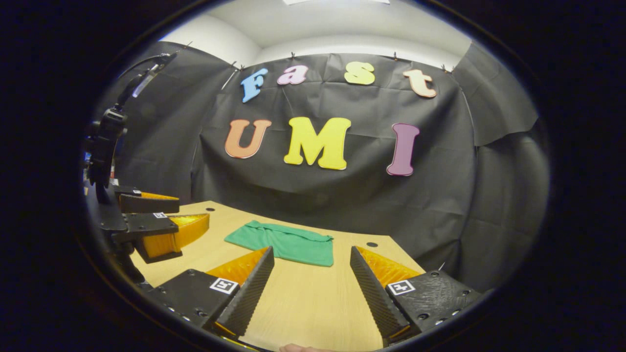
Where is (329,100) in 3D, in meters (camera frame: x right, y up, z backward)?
(0.089, 0.530, -0.802)

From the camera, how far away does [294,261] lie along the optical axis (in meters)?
0.45

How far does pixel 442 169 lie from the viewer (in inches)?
24.27

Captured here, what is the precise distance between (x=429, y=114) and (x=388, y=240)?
0.82 meters

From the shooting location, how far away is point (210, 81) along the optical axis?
2.656 ft

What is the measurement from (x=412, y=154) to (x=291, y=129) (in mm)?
688

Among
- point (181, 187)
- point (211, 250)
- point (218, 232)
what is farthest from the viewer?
point (181, 187)

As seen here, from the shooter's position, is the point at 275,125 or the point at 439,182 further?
the point at 275,125

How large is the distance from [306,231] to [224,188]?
0.66 metres

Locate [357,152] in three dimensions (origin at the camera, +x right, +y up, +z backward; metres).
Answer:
(0.216, 0.158, -0.760)

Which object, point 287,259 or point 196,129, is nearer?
point 287,259

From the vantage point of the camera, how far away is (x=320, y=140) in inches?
32.05

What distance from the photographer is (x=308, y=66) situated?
0.84 metres

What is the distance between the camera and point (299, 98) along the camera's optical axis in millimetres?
850

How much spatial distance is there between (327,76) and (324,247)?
110.1 centimetres

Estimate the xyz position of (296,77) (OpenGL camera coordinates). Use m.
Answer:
(-0.126, 0.818, -0.858)

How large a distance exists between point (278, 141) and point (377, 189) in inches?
24.90

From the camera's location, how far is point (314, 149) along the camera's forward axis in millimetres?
822

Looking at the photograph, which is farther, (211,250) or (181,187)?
(181,187)

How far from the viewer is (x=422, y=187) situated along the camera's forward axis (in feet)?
2.18

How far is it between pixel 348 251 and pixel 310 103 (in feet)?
2.95

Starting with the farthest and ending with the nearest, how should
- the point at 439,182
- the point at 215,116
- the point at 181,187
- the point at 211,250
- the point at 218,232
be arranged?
1. the point at 215,116
2. the point at 181,187
3. the point at 439,182
4. the point at 218,232
5. the point at 211,250

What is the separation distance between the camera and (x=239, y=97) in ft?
3.12
